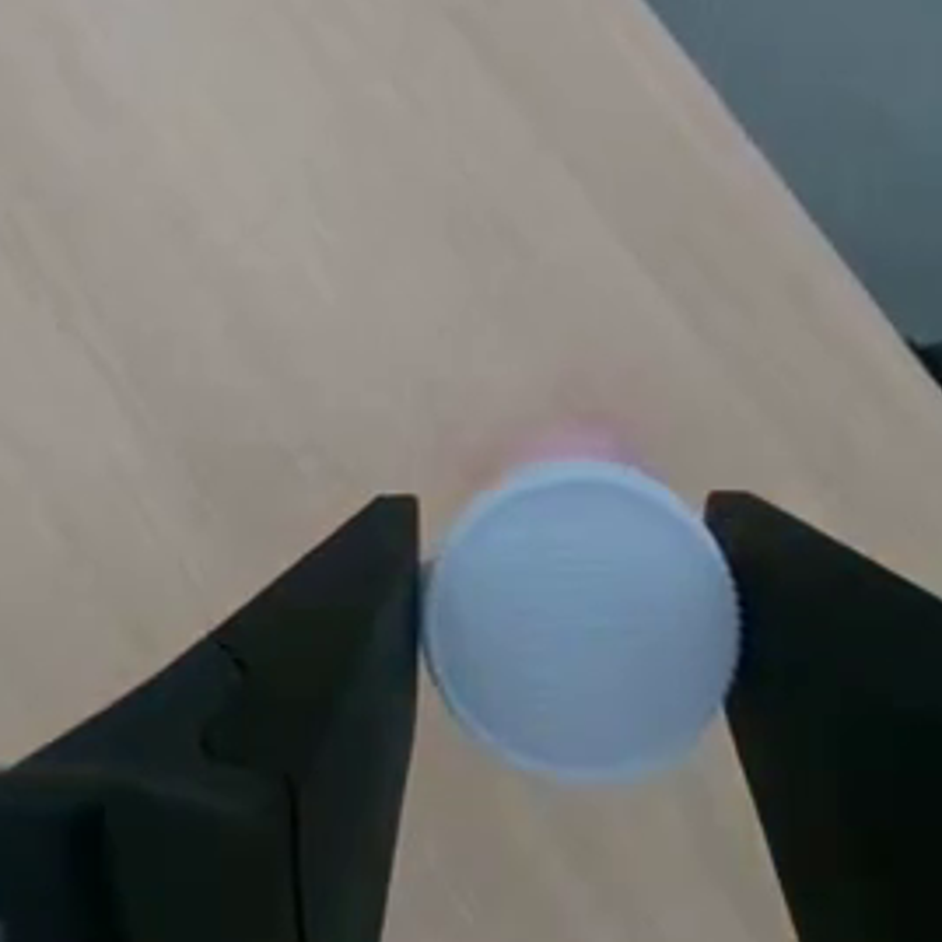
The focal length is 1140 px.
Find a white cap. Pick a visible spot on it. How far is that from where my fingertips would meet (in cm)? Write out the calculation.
Where the fingertips would meet: pixel (560, 534), depth ≈ 10.9 cm
White cap: pixel (579, 611), depth ≈ 9.3 cm
Forward = object depth - fingertip depth = 9.3 - 10.9 = -1.6 cm
Right of the fingertips ≈ 0.0 cm
Down from the fingertips ≈ 0.4 cm
Total distance = √(forward² + right² + down²) = √((-1.6)² + 0.0² + 0.4²) = 1.6 cm
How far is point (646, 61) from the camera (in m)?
0.161
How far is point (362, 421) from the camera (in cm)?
15.6
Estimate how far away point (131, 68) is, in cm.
15.9
